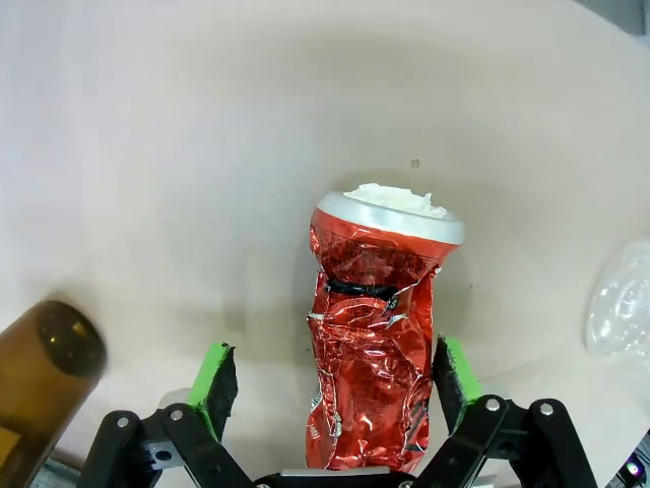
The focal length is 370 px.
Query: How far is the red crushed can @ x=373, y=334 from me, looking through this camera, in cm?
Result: 12.0 cm
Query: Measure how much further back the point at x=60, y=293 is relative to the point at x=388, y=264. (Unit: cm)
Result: 4.4 cm
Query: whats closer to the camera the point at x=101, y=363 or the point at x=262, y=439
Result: The point at x=101, y=363
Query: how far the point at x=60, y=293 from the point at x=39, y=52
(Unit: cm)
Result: 12.1 cm
